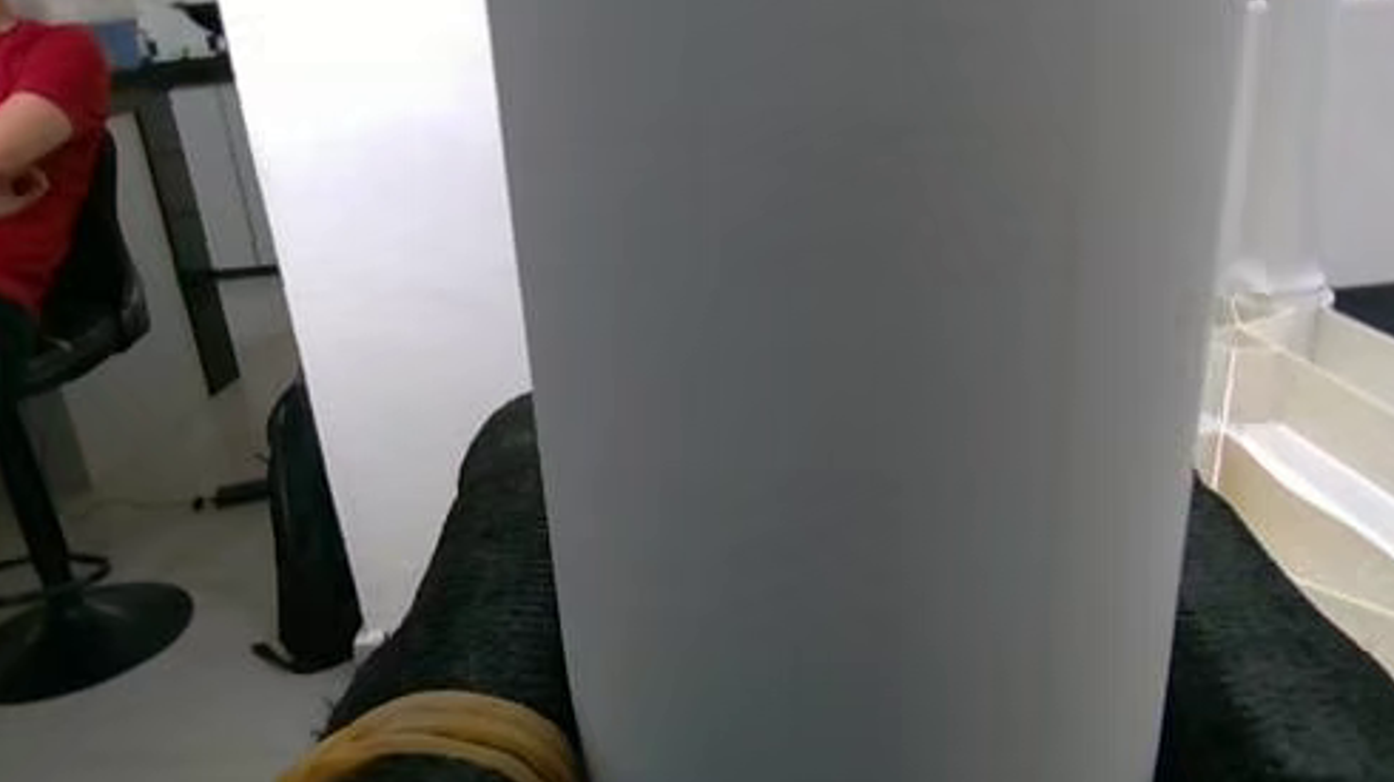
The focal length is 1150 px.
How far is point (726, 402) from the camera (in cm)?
5.5
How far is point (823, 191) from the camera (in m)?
0.055
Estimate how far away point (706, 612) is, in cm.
5.5
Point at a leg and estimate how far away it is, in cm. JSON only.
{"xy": [866, 365], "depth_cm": 5.5}
